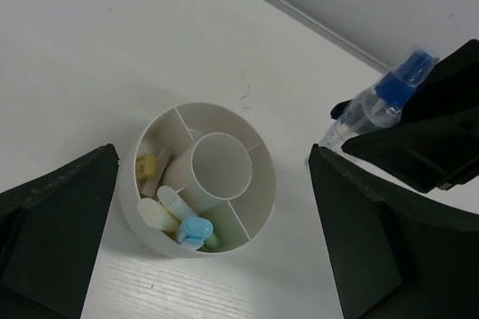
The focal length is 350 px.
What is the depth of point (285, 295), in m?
0.418
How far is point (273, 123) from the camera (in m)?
0.518
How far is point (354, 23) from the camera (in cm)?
71.1
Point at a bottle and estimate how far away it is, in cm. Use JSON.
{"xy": [373, 110], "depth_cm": 24.2}
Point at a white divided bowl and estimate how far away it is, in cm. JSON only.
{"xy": [227, 218], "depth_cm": 32.9}
